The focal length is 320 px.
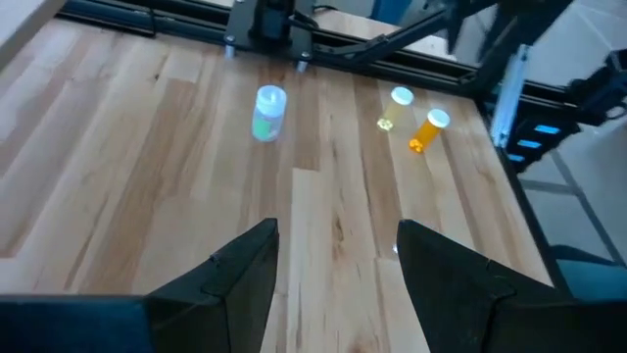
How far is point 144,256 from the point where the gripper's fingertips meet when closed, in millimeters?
232

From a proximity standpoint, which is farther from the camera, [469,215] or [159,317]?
[469,215]

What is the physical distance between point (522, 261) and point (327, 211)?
0.242 metres

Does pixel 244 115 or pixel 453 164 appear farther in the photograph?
pixel 453 164

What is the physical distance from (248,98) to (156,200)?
0.175 meters

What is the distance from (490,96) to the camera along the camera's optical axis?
0.526m

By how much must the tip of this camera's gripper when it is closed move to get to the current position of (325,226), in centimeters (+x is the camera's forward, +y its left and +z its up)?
(22.4, -0.1, -3.0)

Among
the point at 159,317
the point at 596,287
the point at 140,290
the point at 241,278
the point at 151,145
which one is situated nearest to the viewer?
the point at 159,317

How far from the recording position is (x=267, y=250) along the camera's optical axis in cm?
8.6

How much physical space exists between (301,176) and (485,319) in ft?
0.999

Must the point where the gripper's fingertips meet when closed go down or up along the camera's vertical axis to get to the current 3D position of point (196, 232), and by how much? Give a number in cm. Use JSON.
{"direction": "down", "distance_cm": 3.1}

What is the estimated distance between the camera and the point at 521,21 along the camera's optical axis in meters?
0.432

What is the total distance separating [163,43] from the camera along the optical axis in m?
0.425

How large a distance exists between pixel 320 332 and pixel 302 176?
162 mm

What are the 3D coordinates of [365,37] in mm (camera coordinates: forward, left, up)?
(538, -86, 240)

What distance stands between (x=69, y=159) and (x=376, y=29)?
49.7 cm

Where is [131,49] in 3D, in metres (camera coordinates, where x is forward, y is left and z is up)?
(0.405, 0.236, 0.166)

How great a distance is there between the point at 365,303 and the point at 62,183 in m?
0.302

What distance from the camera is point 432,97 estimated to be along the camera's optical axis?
0.511 metres

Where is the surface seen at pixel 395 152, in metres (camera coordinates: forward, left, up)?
(0.420, -0.105, 0.035)

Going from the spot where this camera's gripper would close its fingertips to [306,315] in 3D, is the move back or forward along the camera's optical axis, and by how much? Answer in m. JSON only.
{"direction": "forward", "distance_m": 0.170}

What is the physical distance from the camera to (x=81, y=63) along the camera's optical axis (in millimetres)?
372

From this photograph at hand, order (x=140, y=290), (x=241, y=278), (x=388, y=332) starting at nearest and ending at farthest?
1. (x=241, y=278)
2. (x=140, y=290)
3. (x=388, y=332)

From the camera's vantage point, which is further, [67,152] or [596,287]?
[596,287]

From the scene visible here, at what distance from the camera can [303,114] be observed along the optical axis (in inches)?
16.41

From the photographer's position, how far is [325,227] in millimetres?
332

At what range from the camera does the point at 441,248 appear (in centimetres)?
8.1
